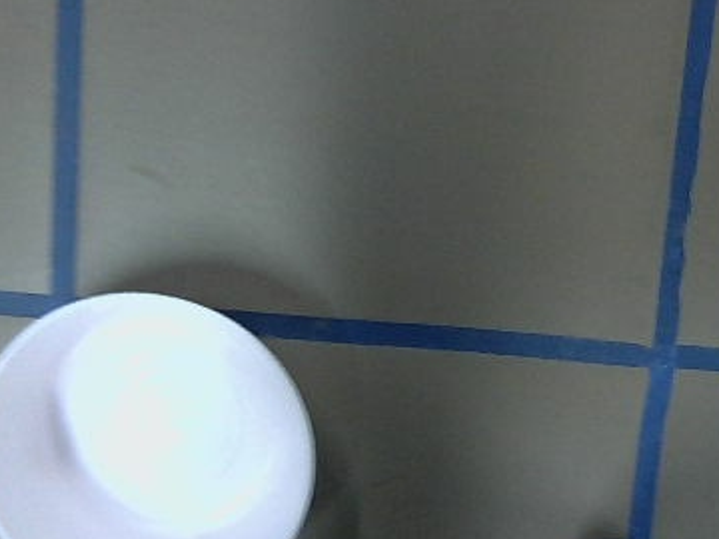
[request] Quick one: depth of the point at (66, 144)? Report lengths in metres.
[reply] 0.365 meters.
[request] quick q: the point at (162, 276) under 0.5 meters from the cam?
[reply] Yes.
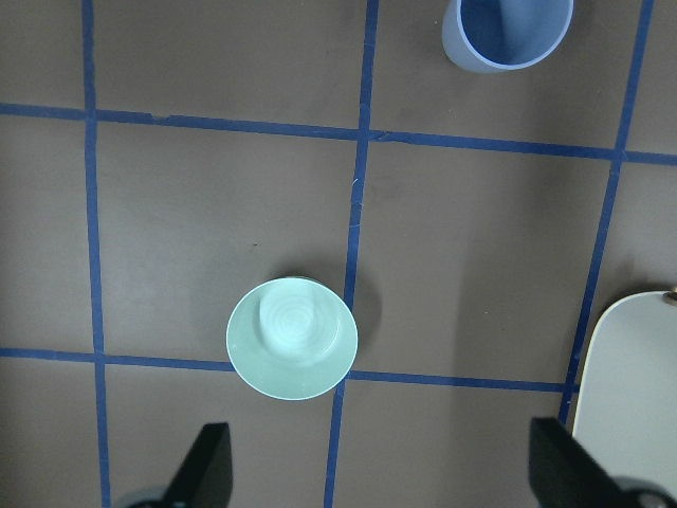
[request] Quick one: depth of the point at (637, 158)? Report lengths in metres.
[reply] 0.452 meters.
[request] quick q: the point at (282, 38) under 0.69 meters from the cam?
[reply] Yes.
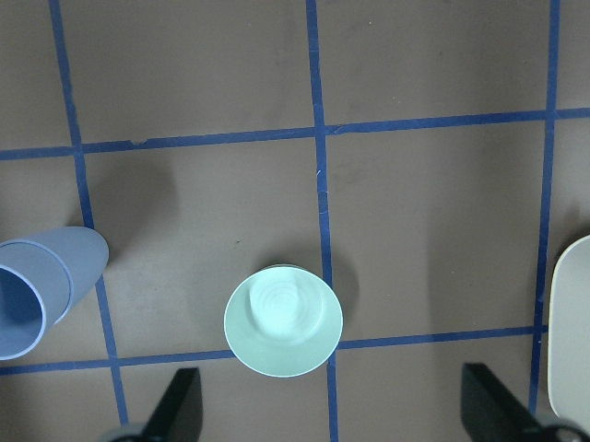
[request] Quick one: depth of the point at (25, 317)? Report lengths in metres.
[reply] 0.367 meters.
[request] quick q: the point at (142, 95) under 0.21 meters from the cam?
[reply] No.
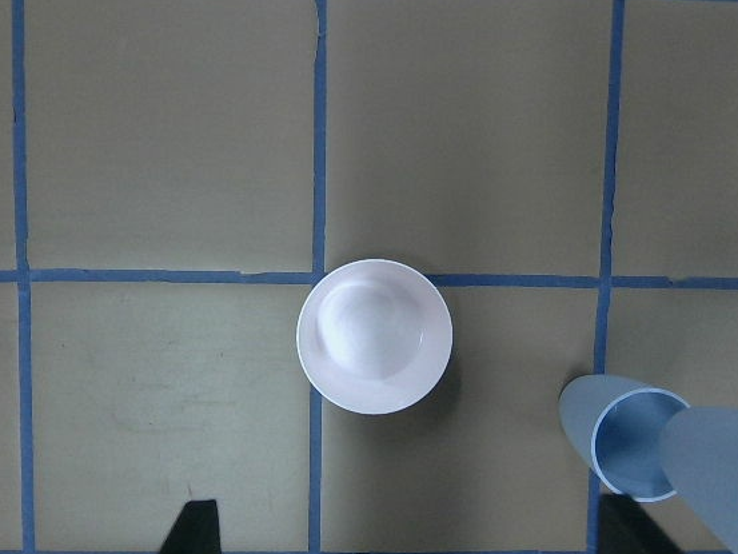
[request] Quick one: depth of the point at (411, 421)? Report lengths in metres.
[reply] 0.521 meters.
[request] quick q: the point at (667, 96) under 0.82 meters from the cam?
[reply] Yes.
